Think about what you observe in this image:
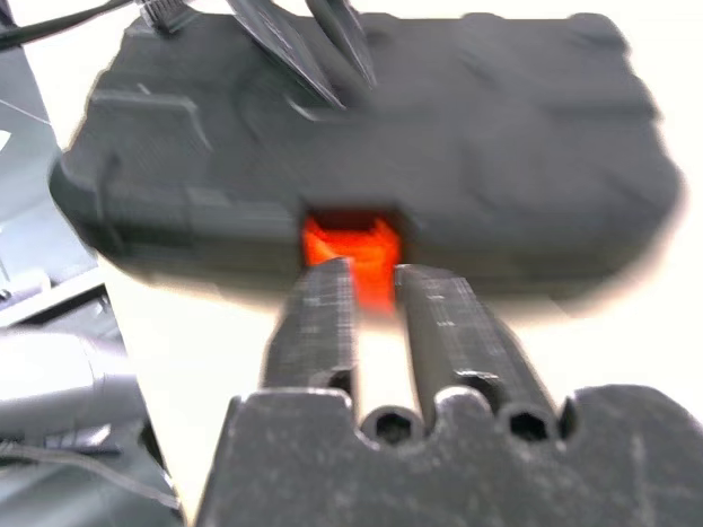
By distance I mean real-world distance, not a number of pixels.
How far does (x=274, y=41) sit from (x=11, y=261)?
122.1 centimetres

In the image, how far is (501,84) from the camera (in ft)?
0.578

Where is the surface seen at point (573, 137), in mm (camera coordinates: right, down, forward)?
(80, -46, 161)

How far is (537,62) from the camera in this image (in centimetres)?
18.3

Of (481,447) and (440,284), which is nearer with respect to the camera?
(481,447)

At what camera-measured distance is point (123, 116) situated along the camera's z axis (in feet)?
0.578

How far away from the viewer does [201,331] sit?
0.623ft

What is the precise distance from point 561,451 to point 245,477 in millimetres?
35

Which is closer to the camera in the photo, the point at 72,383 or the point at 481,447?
the point at 481,447

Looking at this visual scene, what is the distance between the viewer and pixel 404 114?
16.8cm

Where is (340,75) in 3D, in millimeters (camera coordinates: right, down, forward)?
(-4, -76, 179)

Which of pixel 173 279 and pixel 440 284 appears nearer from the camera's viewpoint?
pixel 440 284

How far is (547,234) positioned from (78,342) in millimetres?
420

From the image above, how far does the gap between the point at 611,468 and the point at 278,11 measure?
183 mm

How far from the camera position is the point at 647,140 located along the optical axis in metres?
0.161

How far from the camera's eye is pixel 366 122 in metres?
0.167

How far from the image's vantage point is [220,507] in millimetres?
44

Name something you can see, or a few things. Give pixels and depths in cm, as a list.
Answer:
- latch (348,235): 15.1 cm
